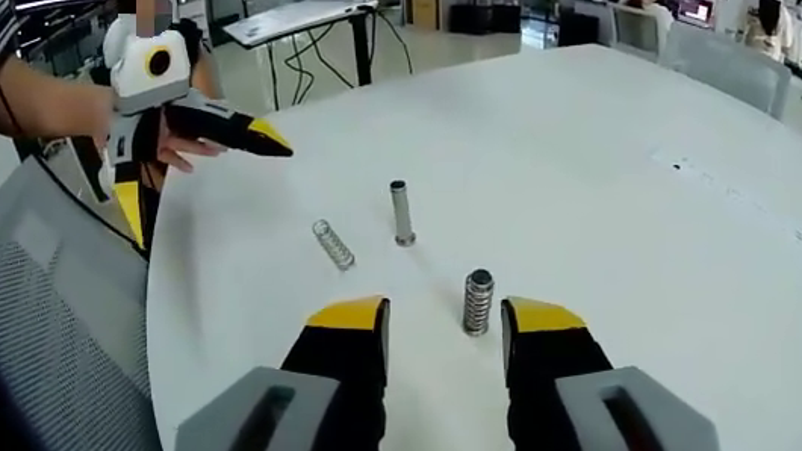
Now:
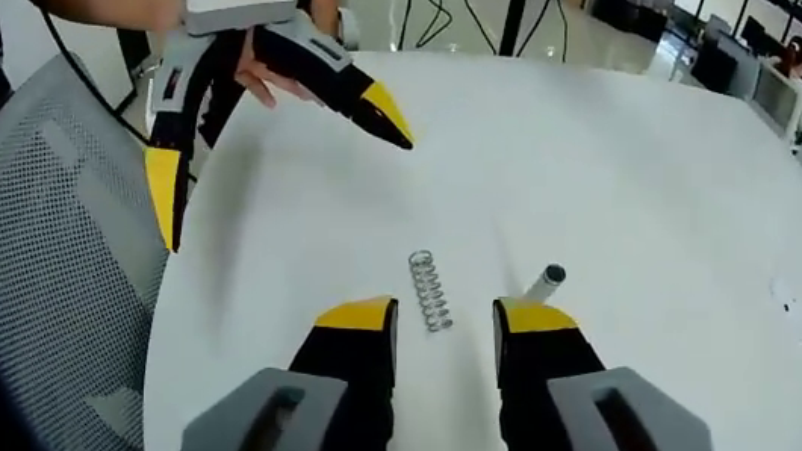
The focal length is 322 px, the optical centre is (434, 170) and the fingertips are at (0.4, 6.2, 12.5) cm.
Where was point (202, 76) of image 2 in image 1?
[138, 142]
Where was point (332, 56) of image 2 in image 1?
[221, 110]
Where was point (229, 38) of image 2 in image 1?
[150, 115]
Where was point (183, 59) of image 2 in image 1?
[124, 131]
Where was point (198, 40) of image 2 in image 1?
[130, 118]
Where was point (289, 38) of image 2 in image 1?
[189, 106]
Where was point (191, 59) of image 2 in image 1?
[129, 130]
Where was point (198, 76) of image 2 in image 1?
[137, 141]
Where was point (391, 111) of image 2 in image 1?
[271, 132]
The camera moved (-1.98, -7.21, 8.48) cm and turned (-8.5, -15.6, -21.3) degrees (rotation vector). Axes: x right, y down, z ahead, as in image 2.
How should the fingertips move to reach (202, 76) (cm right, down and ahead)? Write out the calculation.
In image 1: (138, 142)
Lens distortion: too large to triangulate
Depth by eye ≈ 14.7 cm
Right of the camera ≈ -13.7 cm
Down from the camera ≈ -5.5 cm
From the fingertips = (right, down, depth) - fingertips = (-13.7, -5.5, 14.7) - (0.4, 6.2, 12.5) = (-14.1, -11.7, 2.2) cm
Between the fingers? no
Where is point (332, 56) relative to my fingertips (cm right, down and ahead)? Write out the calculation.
In image 1: (221, 110)
Lens distortion: too large to triangulate
Depth by eye ≈ 19.4 cm
Right of the camera ≈ -6.7 cm
Down from the camera ≈ -7.4 cm
From the fingertips = (right, down, depth) - fingertips = (-6.7, -7.4, 19.4) - (0.4, 6.2, 12.5) = (-7.1, -13.6, 6.9) cm
Between the fingers? no
